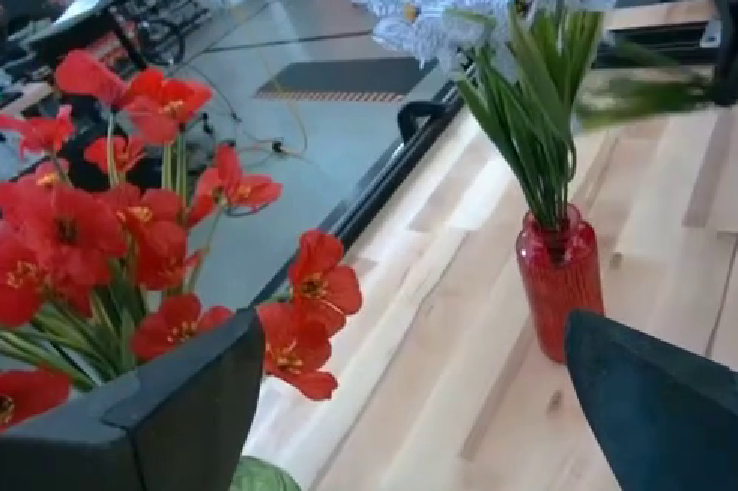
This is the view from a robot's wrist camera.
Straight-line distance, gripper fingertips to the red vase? 225 millimeters
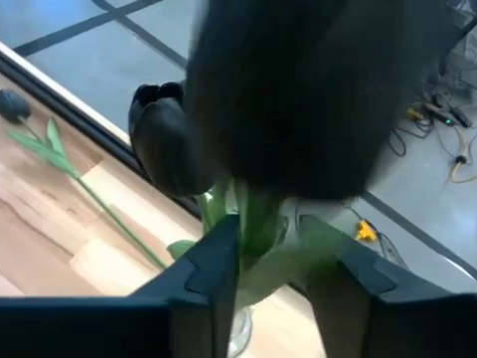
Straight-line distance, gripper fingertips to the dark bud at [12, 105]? 438 millimeters
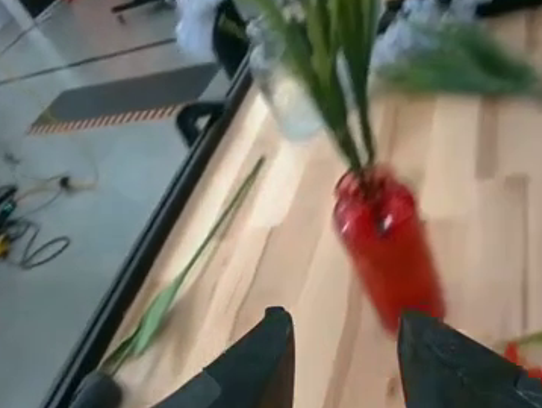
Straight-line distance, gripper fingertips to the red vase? 175 millimeters
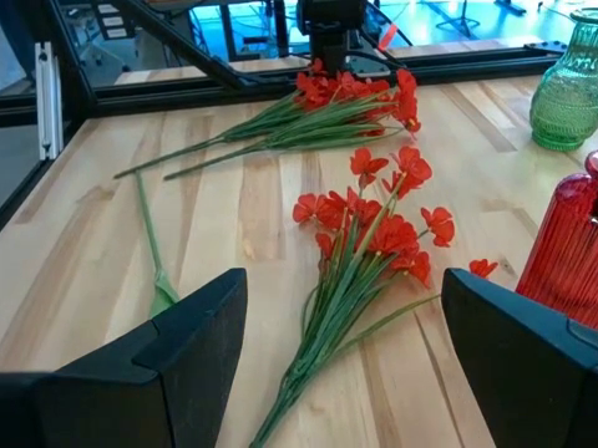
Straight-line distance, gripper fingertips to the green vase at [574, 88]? 407 millimeters
